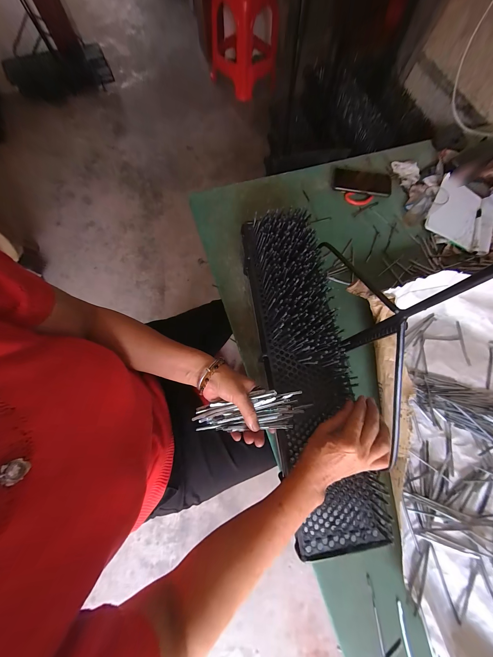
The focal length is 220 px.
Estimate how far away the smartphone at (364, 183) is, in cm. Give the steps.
Edges: (331, 178), (391, 186)
Actual span parallel to the image plane ≈ 17.1 cm
Span in pixels = √((391 − 331)² + (186 − 178)²) = 61 px
Distance = focal length × actual span / span in pixels = 220 × 17.1 / 61 = 61.7 cm
